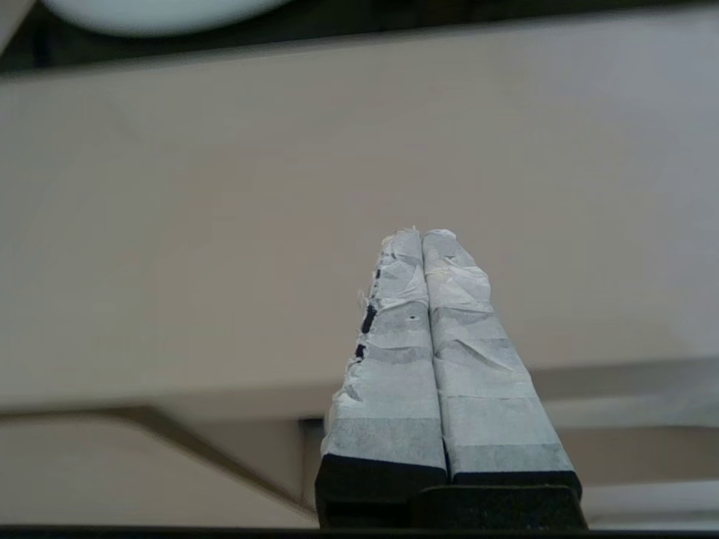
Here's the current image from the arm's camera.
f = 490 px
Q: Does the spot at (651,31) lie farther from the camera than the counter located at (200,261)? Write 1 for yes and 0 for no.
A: 1
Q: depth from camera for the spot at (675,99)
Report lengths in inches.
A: Looks like 12.6 in.
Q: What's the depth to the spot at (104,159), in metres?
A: Close to 0.348 m.
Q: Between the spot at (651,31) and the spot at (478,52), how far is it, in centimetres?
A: roughly 13.5 cm
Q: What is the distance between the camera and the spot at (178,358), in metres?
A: Depth: 0.254 m.
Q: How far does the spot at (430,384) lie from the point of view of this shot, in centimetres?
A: It's 8.8 cm away.
